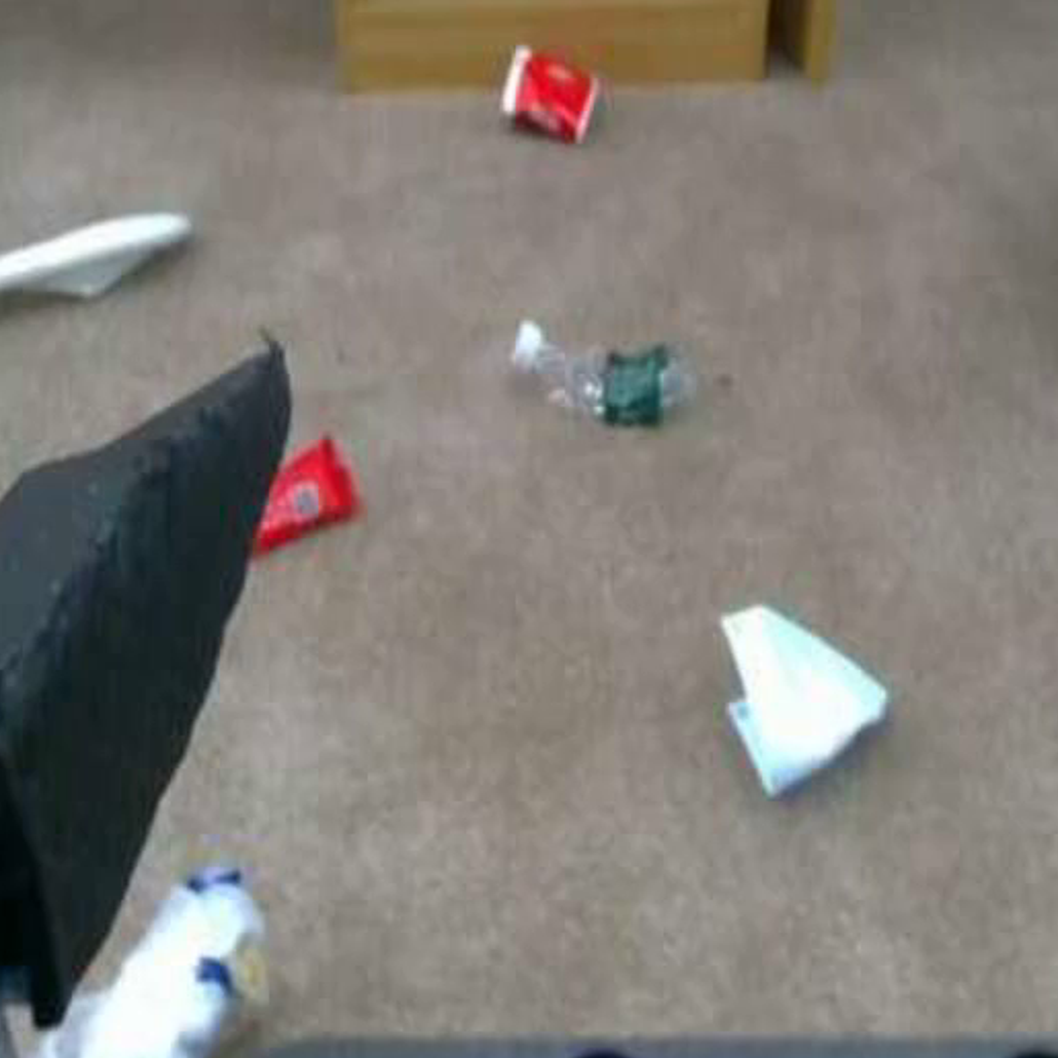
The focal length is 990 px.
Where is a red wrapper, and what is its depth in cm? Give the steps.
Position in the image: (549, 95)
Endpoints: (509, 80), (591, 111)
Apparent size = √((591 - 509)² + (111 - 80)²) = 88 px
Actual size ≈ 10.9 cm
Distance = focal length × actual size / apparent size = 990 × 10.9 / 88 = 122.6 cm
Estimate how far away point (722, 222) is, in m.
1.131
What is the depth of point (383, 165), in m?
1.193
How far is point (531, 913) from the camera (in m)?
0.567
